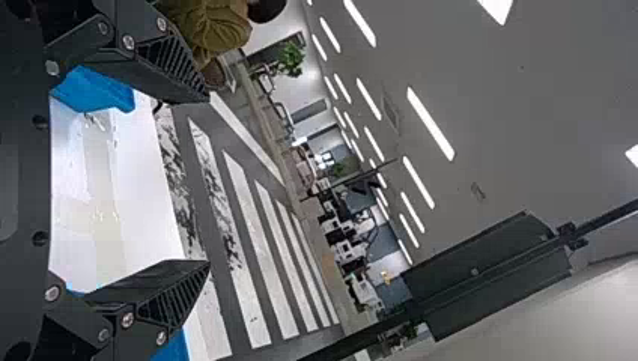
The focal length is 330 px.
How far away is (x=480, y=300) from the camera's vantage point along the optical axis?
149.6 cm

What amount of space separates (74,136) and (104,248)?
181mm

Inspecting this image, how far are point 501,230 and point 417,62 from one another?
3.348m

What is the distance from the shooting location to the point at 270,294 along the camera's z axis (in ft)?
10.796

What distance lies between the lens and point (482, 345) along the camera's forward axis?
1971mm

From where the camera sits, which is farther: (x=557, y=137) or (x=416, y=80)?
(x=416, y=80)

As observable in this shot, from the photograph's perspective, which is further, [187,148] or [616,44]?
[187,148]

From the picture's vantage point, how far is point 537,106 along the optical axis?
2.606 metres

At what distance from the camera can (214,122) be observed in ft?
13.916

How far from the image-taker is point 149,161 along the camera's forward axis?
663 mm

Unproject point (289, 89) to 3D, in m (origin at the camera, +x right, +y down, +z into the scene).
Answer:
(-0.778, -2.026, 7.387)

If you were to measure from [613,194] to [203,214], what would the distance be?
302.6cm

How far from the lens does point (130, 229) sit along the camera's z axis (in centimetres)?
51.1

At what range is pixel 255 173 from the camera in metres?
5.113

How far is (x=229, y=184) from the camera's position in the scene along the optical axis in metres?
3.655

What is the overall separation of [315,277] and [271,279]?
99.20 inches

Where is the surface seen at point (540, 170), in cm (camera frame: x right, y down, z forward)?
(193.9, -7.4, 290.0)

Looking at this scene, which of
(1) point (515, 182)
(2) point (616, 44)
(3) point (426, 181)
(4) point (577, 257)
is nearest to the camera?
(2) point (616, 44)

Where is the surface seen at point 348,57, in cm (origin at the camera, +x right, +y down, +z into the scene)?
(50.6, -253.2, 681.0)

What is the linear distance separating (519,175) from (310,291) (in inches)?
132.27

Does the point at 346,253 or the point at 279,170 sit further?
the point at 346,253

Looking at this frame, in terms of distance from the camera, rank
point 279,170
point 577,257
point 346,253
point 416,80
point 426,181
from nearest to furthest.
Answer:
point 577,257
point 416,80
point 426,181
point 279,170
point 346,253

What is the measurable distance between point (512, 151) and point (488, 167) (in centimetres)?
61.4
